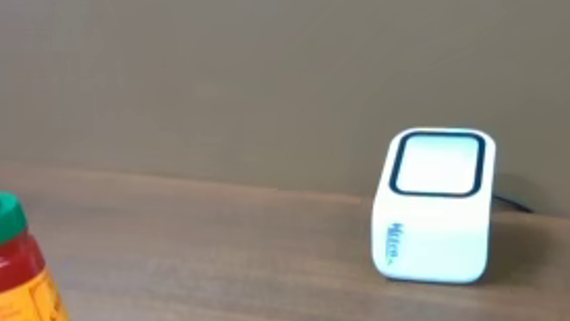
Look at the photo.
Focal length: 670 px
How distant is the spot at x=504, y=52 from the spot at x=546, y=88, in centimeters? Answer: roughly 4.8 centimeters
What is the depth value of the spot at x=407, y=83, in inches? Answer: roughly 24.7 inches
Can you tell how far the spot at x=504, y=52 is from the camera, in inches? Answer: roughly 22.7 inches
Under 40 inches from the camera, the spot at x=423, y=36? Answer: yes
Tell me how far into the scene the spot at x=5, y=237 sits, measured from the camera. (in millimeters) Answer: roughly 310 millimeters
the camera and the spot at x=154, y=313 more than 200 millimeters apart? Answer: yes
